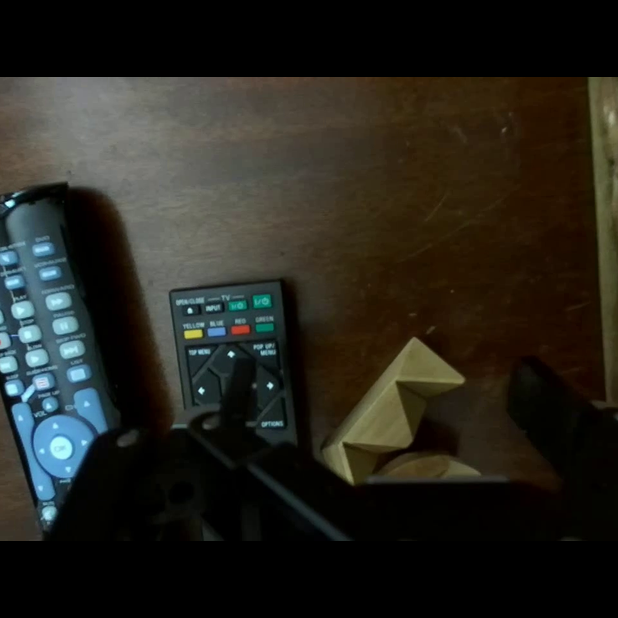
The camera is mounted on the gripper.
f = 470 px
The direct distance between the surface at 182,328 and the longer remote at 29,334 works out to 5.7 cm.
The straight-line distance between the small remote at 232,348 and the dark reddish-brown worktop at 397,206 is 8.5 cm.
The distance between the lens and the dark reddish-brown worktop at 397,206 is 18.6 cm.
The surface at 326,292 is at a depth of 19.3 cm.
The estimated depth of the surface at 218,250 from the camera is 19.5 cm.
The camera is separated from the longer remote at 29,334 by 17.6 cm.
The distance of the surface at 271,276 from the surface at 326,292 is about 2.4 cm.
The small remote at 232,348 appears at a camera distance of 17.8 cm.
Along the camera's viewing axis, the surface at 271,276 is 19.4 cm out.
